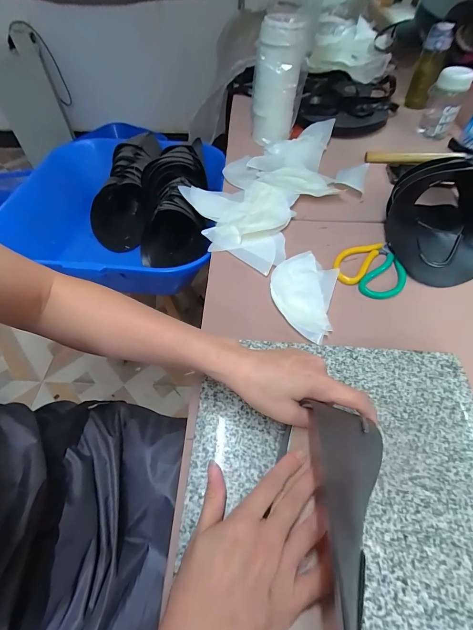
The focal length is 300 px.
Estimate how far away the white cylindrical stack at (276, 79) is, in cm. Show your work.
Edges: (285, 12), (271, 144)
Physical size ≈ 28.7 cm
Apparent size = √((285 - 271)² + (144 - 12)²) = 133 px
Distance from the camera = focal length × physical size / apparent size = 300 × 28.7 / 133 = 64.7 cm
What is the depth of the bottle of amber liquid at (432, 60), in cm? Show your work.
Edges: (446, 21), (412, 109)
Physical size ≈ 24.4 cm
Apparent size = √((446 - 412)² + (109 - 21)²) = 94 px
Distance from the camera = focal length × physical size / apparent size = 300 × 24.4 / 94 = 77.9 cm
